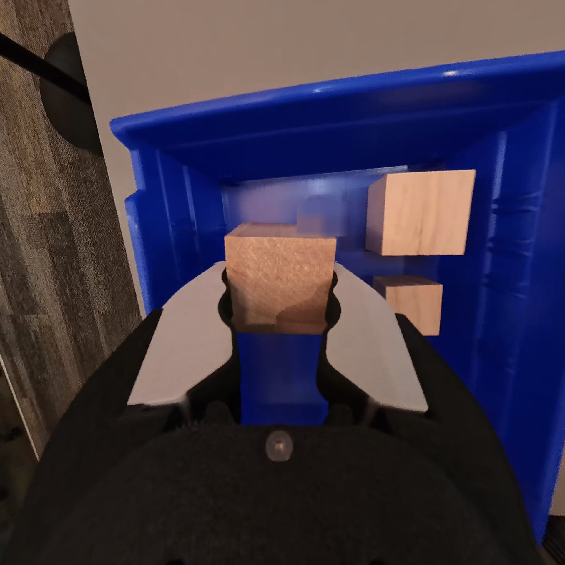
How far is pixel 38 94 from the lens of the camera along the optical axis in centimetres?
93.5

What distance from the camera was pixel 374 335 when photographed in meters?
0.081

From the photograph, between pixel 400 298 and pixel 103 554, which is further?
pixel 400 298

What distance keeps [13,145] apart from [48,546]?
5.193 ft

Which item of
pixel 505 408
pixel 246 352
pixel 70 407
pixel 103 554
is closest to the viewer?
pixel 103 554

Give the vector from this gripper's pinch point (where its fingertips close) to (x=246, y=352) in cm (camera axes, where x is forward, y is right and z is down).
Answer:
(9.9, -3.6, 8.1)

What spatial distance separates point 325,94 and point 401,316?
0.096 meters

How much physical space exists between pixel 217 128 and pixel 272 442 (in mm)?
134

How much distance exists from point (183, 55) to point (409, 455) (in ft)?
0.921

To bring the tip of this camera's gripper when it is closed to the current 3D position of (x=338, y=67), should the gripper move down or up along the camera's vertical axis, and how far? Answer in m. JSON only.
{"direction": "up", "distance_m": 0.154}

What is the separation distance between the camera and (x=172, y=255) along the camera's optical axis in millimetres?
147

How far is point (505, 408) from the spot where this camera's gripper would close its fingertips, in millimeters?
165

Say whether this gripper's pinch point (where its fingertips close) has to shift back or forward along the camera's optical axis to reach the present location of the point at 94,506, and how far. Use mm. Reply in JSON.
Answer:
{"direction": "back", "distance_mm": 103}

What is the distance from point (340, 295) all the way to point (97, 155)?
127.4cm

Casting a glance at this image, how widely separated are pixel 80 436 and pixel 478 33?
0.301 meters

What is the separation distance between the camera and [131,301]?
1.103m

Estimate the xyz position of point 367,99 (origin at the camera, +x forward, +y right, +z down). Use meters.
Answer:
(0.104, 0.037, -0.080)

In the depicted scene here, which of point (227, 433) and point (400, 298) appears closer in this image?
point (227, 433)

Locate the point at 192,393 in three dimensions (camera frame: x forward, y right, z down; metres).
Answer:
(0.063, -0.024, 0.029)

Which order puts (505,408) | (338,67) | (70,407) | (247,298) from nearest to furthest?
(70,407)
(247,298)
(505,408)
(338,67)

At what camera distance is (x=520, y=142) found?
126mm

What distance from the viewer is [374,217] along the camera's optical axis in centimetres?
17.4

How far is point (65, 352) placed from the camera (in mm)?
1221

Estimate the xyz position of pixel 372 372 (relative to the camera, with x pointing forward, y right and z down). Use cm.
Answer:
(6.9, 2.6, 2.6)

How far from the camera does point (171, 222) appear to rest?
14.4cm

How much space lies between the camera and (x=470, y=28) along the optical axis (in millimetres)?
167

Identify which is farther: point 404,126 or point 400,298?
point 400,298
